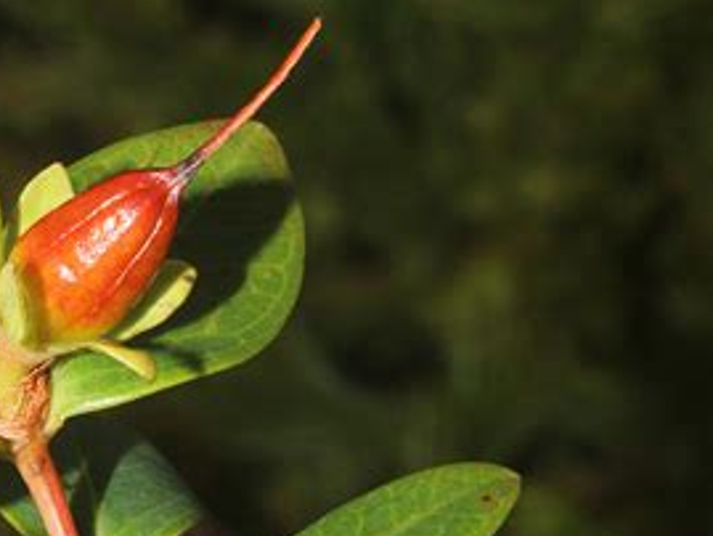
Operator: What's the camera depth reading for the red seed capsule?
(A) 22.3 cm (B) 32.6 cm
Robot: A
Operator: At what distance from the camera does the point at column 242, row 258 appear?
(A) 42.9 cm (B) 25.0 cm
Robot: B
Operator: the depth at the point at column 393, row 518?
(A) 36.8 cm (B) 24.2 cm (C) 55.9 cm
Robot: B
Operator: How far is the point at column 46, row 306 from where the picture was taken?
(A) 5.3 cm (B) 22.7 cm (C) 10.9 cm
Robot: B
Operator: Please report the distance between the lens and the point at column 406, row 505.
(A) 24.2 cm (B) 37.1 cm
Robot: A
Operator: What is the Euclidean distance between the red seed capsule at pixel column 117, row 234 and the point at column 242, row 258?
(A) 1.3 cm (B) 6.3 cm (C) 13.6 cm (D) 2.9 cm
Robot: D
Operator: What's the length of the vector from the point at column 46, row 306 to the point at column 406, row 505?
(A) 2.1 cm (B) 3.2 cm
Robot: B
